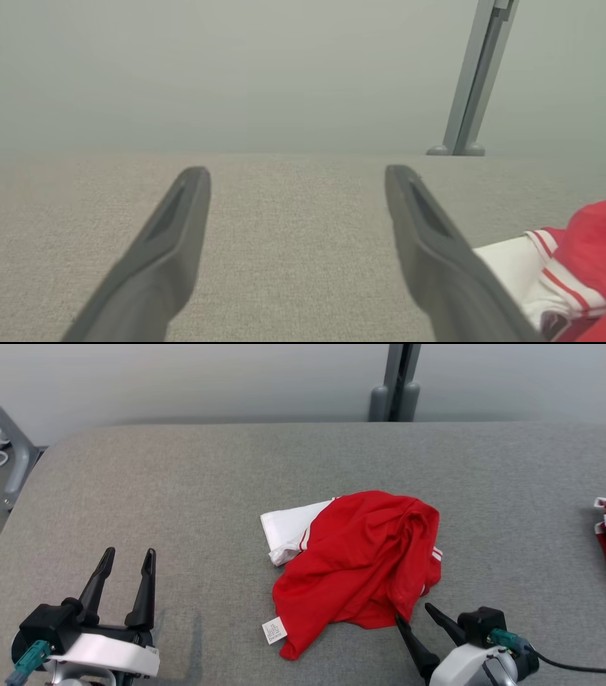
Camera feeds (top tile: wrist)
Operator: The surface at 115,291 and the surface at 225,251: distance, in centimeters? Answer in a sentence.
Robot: distance from the surface at 115,291 to the surface at 225,251 is roughly 26.2 centimeters
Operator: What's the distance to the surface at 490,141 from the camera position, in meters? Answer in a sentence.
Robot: The camera sees the surface at 490,141 at a depth of 0.836 meters.
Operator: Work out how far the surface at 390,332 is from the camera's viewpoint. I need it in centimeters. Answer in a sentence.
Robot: From where the picture was taken, the surface at 390,332 is about 27.6 centimeters away.
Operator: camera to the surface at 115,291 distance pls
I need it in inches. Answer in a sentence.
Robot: Relative to the camera, the surface at 115,291 sits at a depth of 2.8 inches.
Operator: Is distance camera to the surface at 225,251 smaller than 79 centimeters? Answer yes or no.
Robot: Yes.
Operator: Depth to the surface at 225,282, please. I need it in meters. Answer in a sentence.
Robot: The camera is separated from the surface at 225,282 by 0.303 meters.
